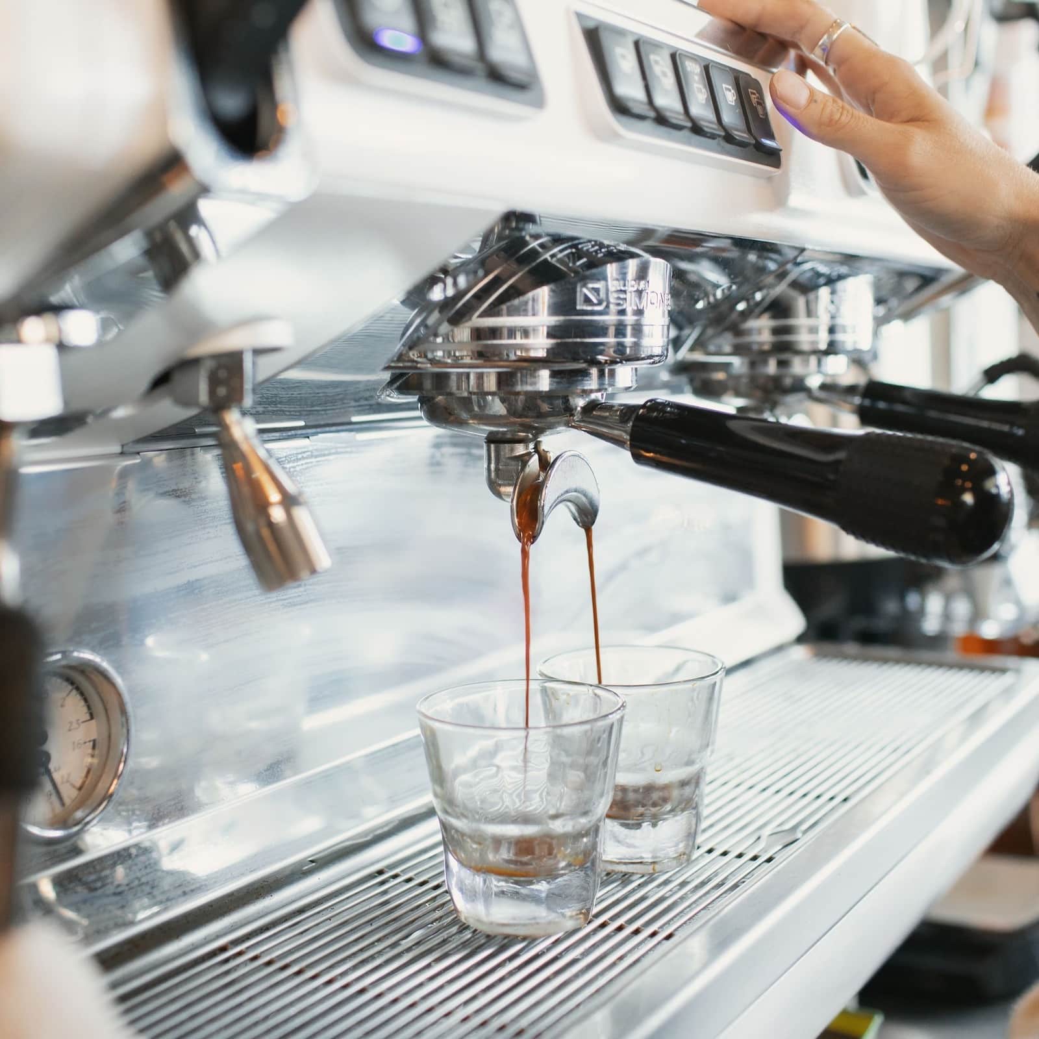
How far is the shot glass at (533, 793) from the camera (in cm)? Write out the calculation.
Opposite edges: (520, 680), (520, 936)
True span ≈ 9.9 cm
Apparent span = 936 - 680 = 256 px
Focal length ≈ 1170 px
Depth = focal length × true span / apparent span = 1170 × 9.9 / 256 = 45.2 cm
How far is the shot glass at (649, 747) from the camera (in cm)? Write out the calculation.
Opposite edges: (632, 645), (632, 872)
True span ≈ 10.2 cm
Apparent span = 872 - 645 = 227 px
Depth = focal length × true span / apparent span = 1170 × 10.2 / 227 = 52.6 cm
